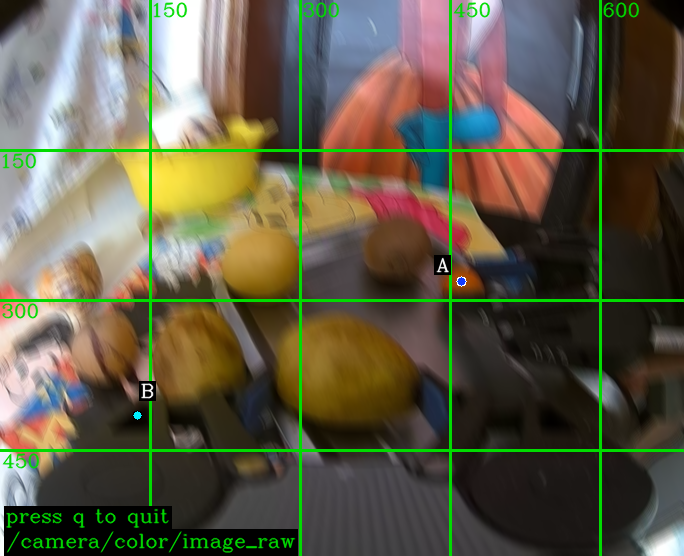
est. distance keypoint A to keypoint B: 217 millimetres.
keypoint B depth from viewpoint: 75 millimetres.
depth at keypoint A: 225 millimetres.
